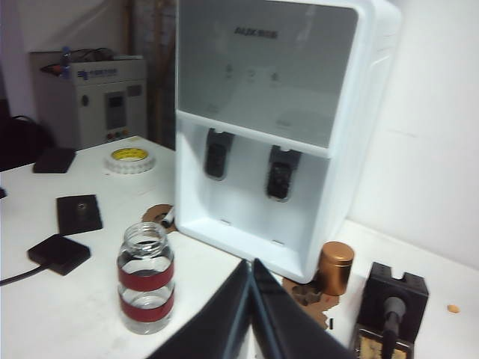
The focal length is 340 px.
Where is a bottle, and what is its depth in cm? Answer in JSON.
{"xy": [145, 257], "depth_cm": 36.9}
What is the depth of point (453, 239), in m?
0.586
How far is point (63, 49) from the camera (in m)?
1.813
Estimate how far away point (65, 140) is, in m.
1.932
